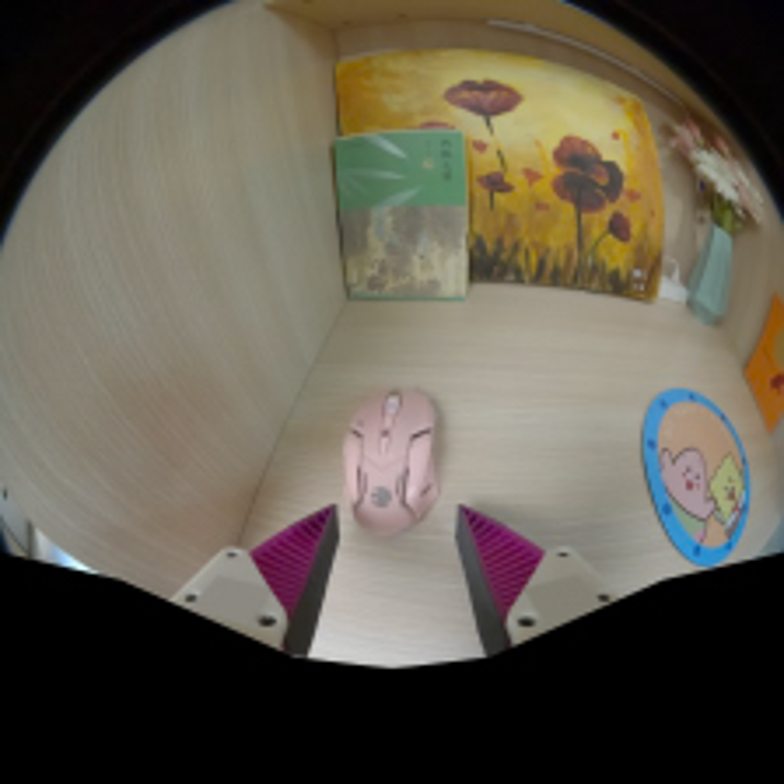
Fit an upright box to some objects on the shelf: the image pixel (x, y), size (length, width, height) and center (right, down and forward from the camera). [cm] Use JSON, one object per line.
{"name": "pink computer mouse", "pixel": [390, 460], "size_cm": [10.7, 6.4, 3.8], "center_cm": [0.0, 5.0, 21.9]}

